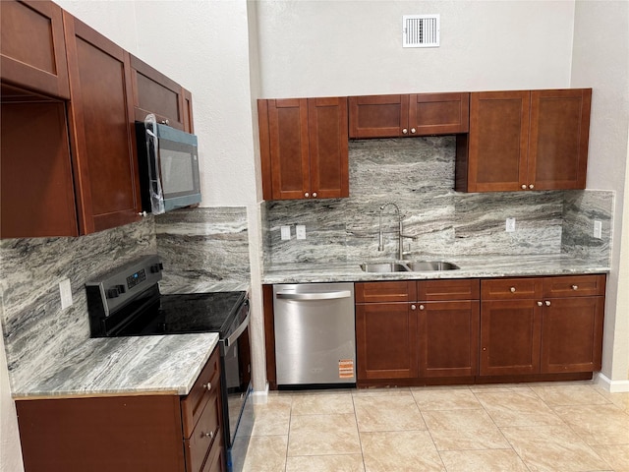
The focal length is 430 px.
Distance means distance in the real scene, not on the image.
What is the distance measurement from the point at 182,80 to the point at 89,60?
4.47 feet

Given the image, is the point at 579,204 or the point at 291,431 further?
the point at 579,204

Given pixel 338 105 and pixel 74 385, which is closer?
pixel 74 385

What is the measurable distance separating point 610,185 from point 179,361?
9.92 feet

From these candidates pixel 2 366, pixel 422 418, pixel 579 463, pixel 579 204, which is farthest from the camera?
pixel 579 204

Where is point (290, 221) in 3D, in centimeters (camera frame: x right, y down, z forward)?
(-20, -12, 362)

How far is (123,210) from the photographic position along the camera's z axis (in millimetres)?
1820

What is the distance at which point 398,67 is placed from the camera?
3.48 m

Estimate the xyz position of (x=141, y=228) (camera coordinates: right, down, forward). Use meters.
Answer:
(-1.13, -0.05, 2.81)

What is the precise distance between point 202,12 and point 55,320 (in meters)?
2.11

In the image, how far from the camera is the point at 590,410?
2.88 metres

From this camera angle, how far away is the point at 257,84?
3229 mm

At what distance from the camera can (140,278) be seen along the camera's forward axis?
2.45 m

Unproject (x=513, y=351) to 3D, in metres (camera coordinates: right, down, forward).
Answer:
(1.46, 0.85, 3.17)

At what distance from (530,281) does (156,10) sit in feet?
10.4

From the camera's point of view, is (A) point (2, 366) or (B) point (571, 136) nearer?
(A) point (2, 366)

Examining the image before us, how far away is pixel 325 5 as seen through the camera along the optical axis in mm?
3398

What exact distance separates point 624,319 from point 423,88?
2.24 m

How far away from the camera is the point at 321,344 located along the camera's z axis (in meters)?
3.16

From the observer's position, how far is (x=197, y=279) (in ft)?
10.1

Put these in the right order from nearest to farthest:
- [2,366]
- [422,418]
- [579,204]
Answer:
[2,366]
[422,418]
[579,204]

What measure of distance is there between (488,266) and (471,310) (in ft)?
1.21

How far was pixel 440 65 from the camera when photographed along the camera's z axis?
11.4 feet
